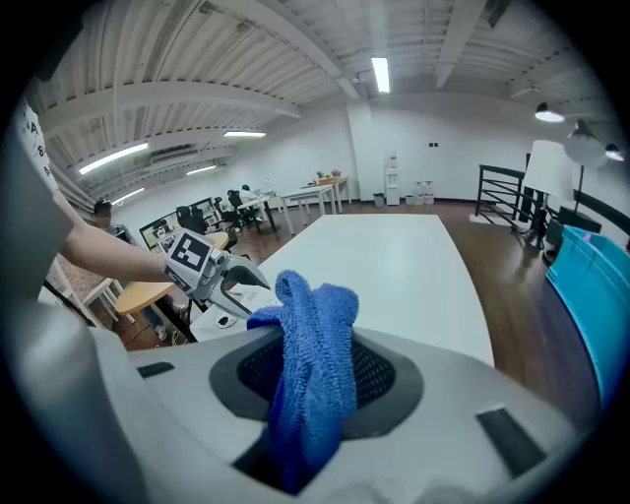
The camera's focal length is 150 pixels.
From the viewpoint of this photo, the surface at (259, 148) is 415.4 cm away.
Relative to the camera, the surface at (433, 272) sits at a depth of 29.9 cm.
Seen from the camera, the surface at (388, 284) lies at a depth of 30.5 cm.
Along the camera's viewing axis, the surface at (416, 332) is 19.7 cm out.
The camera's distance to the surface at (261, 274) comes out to 30.5 cm.
